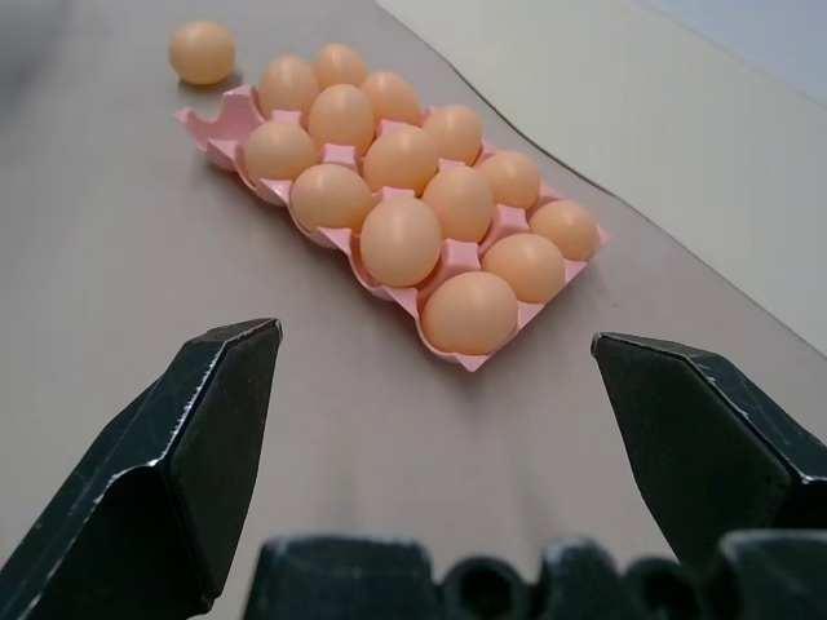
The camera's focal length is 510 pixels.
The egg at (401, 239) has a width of 0.038 m.
